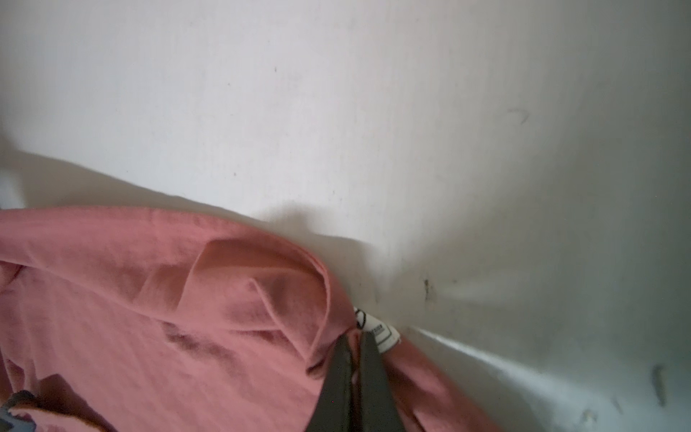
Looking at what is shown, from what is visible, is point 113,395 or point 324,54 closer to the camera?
point 324,54

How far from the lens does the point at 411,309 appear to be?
0.10 meters

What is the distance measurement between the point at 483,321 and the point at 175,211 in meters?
0.16

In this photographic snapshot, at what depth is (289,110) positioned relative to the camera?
0.350ft

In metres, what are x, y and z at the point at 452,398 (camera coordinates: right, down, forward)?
(0.038, 0.068, 0.093)

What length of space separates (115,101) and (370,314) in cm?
19.9

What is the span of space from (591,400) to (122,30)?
0.28 metres

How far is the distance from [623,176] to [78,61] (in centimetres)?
29.5

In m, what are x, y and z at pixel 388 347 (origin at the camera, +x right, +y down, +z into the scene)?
(0.015, 0.053, 0.099)

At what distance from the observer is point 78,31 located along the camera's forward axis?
0.16 meters

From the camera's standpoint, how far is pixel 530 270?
0.08 metres

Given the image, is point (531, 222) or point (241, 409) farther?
point (241, 409)

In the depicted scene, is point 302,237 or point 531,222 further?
point 302,237

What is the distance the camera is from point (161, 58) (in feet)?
0.44

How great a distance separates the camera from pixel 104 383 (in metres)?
0.19

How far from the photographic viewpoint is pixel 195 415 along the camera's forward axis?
0.505 feet

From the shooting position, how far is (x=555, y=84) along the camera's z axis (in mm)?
74
